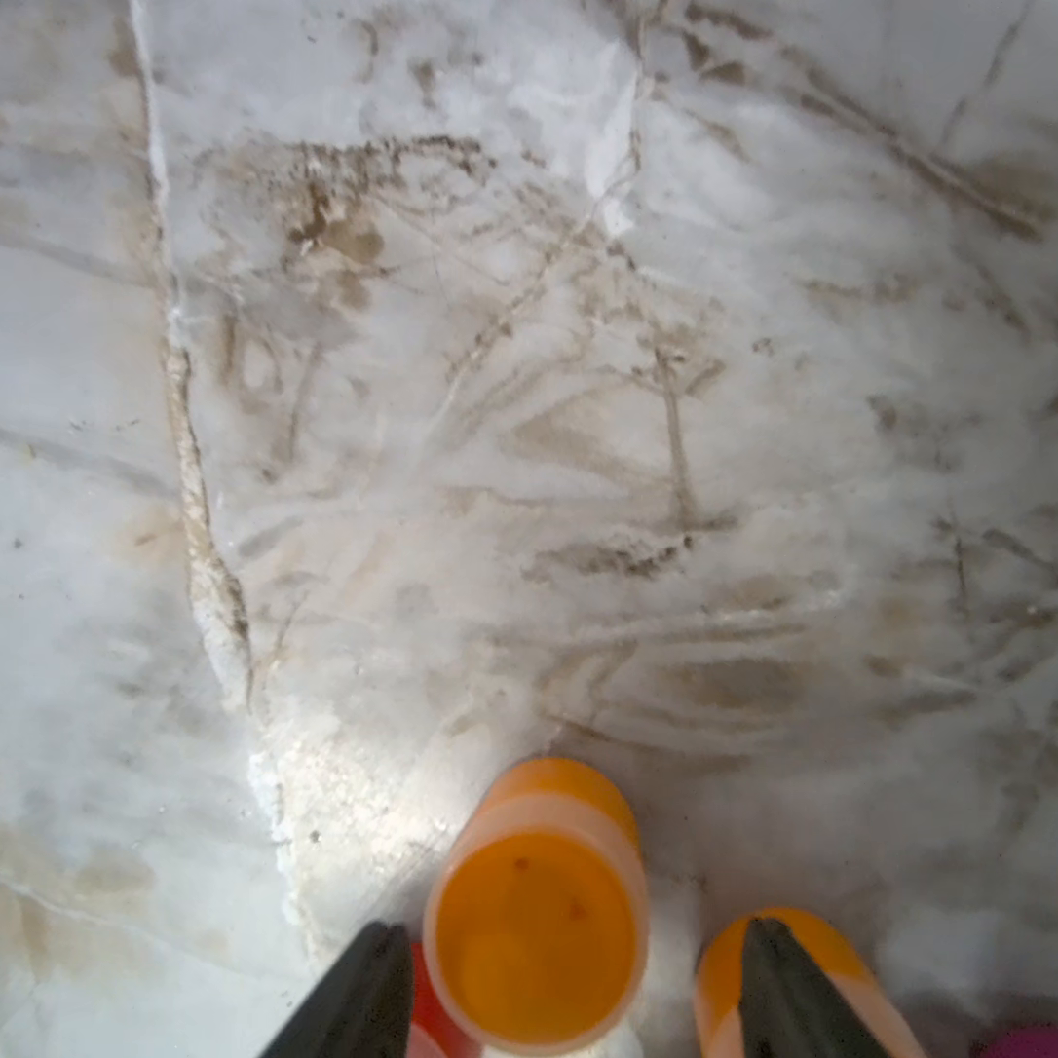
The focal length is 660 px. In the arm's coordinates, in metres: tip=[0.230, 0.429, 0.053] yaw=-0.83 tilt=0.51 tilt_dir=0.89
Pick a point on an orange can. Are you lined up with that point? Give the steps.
Orange can: at (535, 952)
Going straight down, the gripper lands at: (583, 940)
Offset right in the picture ≈ -0.007 m
Offset up in the picture ≈ -0.002 m
Picture right, in the arm's axes = (cos(yaw), sin(yaw)) = (cos(-0.83), sin(-0.83)) = (0.675, -0.738)
Picture up, in the arm's axes = (-sin(yaw), cos(yaw)) = (0.738, 0.675)
Move = offset right * picture right + offset up * picture up = -0.007 * (0.675, -0.738) + (-0.002) * (0.738, 0.675) = (-0.006, 0.004) m
Goal = tip + move = (0.230, 0.429) + (-0.006, 0.004) = (0.224, 0.433) m
Length of the move = sqrt((-0.006)^2 + 0.004^2) = 0.007 m
Lined up (within 0.02 m)? 0.007 < 0.02, so yes
